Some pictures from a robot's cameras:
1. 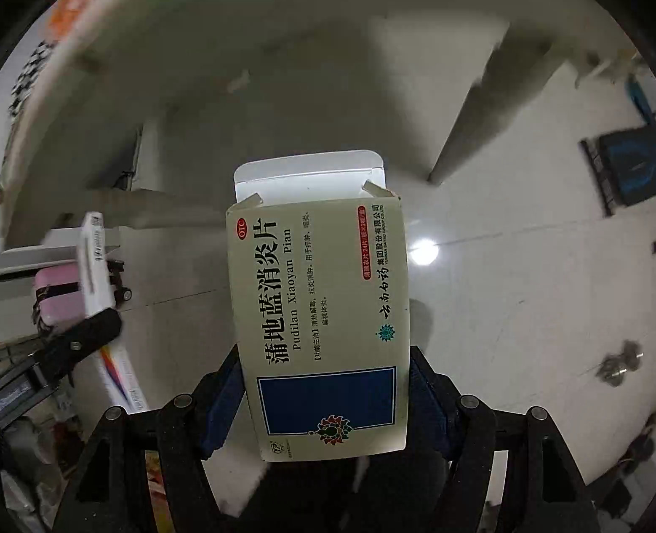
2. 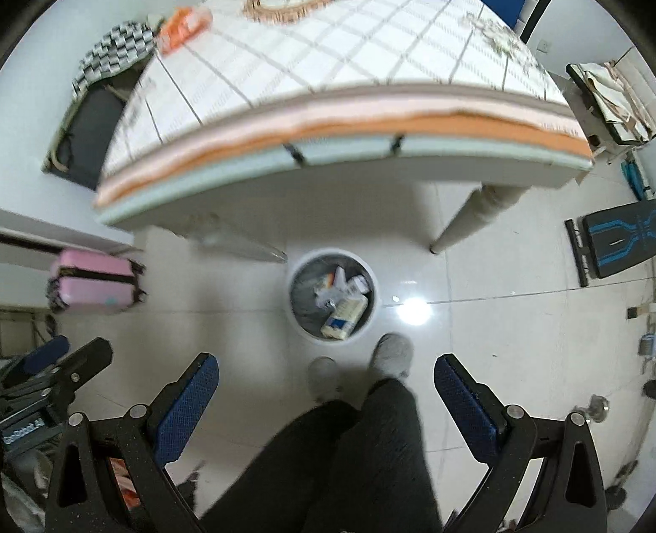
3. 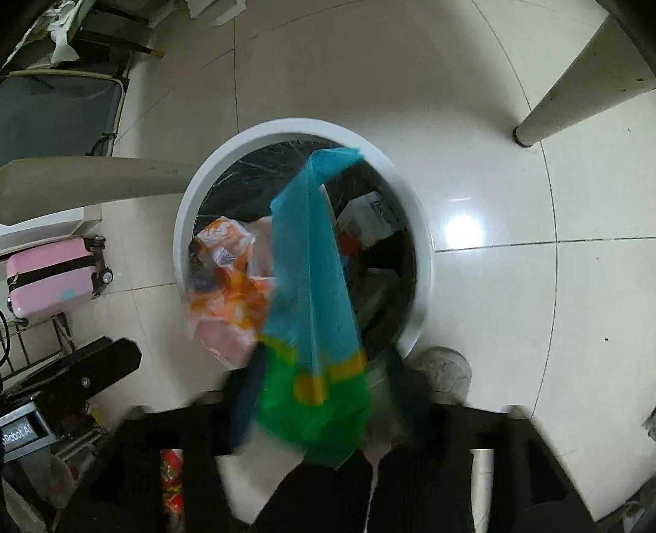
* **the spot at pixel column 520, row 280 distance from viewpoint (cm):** 21.9
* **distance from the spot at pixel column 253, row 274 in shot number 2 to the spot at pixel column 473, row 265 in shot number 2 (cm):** 83.9
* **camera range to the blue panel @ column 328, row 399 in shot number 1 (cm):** 9.2
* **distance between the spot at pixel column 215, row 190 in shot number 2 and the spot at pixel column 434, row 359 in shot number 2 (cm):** 87.1
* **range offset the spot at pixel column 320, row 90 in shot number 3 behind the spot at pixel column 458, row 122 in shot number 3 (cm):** 4.3
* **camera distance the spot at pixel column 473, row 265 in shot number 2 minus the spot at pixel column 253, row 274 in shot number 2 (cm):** -13.0
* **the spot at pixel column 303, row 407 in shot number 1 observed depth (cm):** 9.2
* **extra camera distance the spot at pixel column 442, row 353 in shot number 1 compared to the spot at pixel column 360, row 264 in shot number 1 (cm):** 31.2
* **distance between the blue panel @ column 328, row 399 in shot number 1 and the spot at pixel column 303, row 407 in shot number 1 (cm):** 1.1
